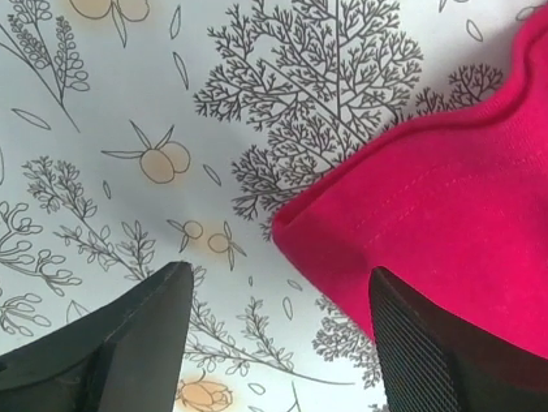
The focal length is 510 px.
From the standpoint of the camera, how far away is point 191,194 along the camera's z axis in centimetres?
15.3

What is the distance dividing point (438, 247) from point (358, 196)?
2.9cm

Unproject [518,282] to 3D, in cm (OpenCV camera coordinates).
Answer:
(7.4, 2.3, 15.3)

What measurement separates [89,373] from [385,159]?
0.096 m

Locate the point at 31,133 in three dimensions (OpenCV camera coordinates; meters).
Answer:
(-0.069, -0.021, 0.146)

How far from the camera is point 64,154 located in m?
0.149

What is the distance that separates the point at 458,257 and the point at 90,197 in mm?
112

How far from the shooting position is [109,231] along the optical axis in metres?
0.160

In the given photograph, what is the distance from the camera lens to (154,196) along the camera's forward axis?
153mm

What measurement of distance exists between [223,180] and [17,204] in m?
0.064

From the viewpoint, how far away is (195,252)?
16.2 centimetres

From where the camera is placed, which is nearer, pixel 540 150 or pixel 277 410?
pixel 540 150

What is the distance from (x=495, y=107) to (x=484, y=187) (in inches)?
0.88

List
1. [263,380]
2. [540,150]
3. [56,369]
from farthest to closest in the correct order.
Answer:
[263,380], [540,150], [56,369]

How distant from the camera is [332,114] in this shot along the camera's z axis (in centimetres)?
14.0

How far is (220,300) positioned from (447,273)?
0.073m

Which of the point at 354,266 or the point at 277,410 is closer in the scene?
the point at 354,266

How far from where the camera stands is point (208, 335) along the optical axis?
0.580ft

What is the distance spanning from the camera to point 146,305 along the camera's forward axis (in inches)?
4.21

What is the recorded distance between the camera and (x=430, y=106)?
13.8cm

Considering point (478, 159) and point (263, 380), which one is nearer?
point (478, 159)

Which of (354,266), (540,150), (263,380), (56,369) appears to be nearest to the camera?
(56,369)

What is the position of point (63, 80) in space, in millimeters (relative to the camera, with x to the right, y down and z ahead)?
(-57, -34, 139)
